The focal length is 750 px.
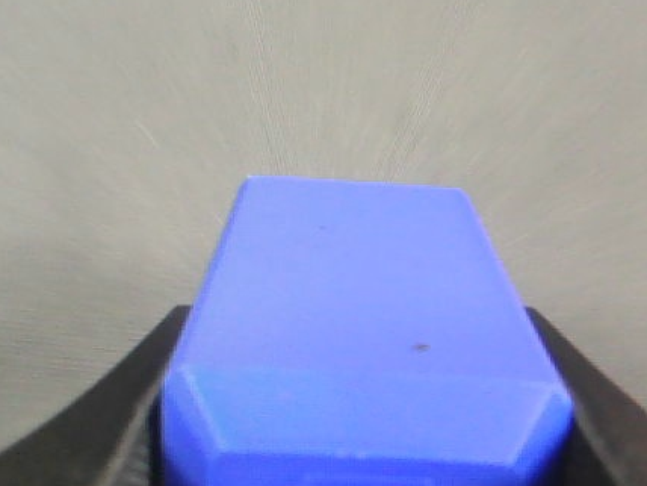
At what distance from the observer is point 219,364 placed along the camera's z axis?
8.7cm

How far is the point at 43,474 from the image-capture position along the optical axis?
7.8 centimetres

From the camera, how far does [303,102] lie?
33.8 centimetres

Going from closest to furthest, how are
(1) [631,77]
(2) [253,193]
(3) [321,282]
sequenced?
(3) [321,282], (2) [253,193], (1) [631,77]

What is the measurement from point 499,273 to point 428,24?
248 millimetres

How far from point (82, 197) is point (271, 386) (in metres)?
0.275

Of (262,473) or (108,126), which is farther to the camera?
(108,126)

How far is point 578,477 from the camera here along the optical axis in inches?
3.30

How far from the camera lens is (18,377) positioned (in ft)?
1.111

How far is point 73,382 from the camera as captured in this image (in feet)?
1.110

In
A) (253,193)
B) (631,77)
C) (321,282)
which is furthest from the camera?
(631,77)

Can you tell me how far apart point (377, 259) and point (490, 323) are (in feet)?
0.076

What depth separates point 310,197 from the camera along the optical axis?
141 millimetres

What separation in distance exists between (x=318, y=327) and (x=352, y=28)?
26.6 cm

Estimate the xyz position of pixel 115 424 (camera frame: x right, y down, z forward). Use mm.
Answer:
(-23, 20, 85)

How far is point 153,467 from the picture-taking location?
0.089 metres

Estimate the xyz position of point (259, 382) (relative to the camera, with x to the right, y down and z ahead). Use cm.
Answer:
(-0.7, 1.5, 8.6)

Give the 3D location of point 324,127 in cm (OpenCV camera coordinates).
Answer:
(0.0, -5.2, 33.8)

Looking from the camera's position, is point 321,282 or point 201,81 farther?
point 201,81

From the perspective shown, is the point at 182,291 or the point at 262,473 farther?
the point at 182,291

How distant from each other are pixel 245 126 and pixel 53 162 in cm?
8.6

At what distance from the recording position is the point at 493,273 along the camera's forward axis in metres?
0.112
